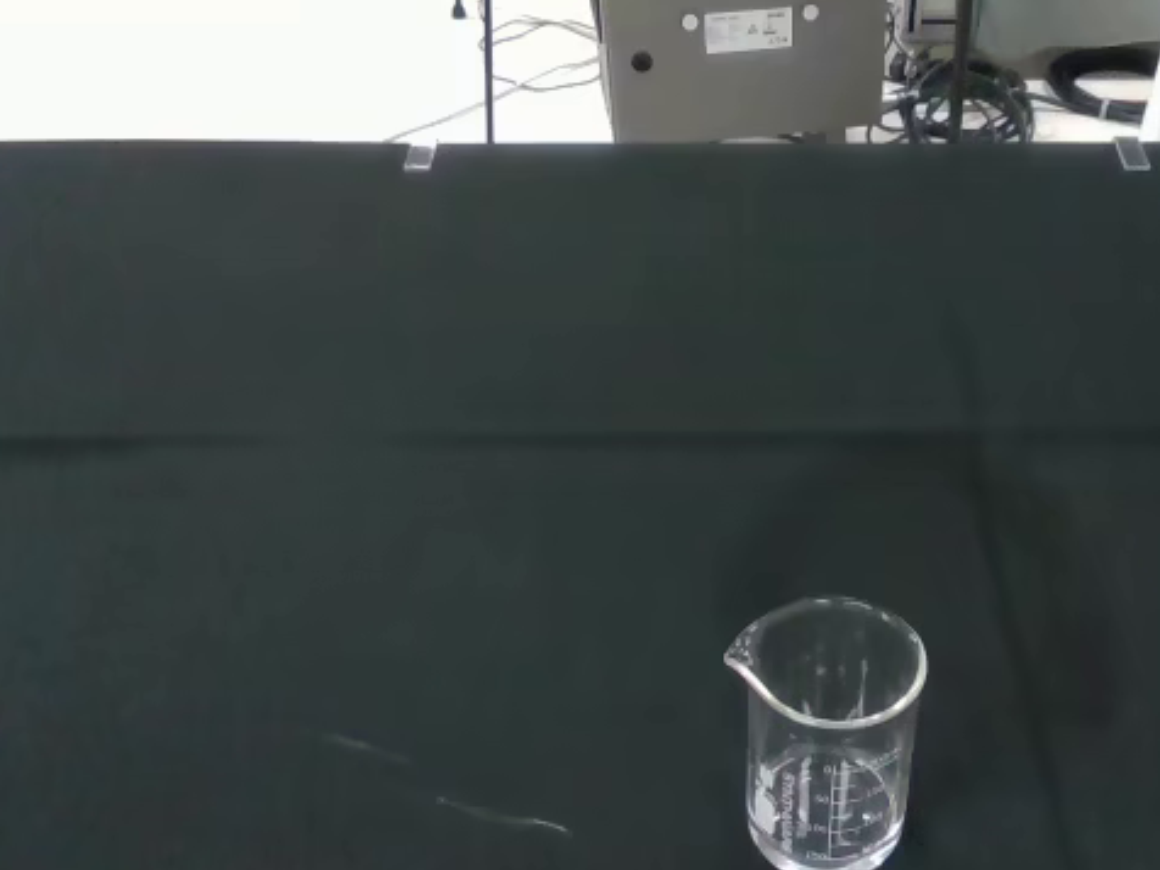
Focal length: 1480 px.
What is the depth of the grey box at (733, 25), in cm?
198.4
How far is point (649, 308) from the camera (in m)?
0.906
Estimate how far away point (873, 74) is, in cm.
204.9
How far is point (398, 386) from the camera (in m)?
0.841
